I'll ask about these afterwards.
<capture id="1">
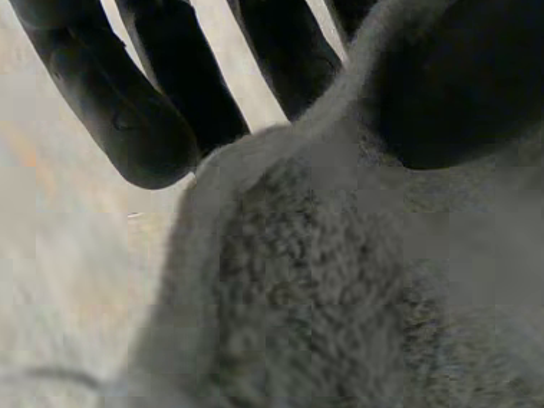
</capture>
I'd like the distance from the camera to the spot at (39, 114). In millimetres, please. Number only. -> 678
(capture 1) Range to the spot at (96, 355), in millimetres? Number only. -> 648
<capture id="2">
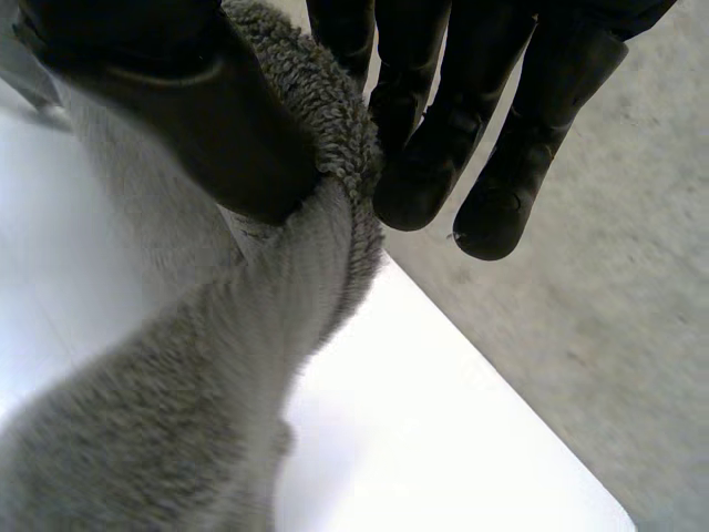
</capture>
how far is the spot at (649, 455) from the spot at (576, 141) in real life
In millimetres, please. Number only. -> 454
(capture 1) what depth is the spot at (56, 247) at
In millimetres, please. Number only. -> 661
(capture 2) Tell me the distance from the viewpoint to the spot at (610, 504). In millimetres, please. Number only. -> 623
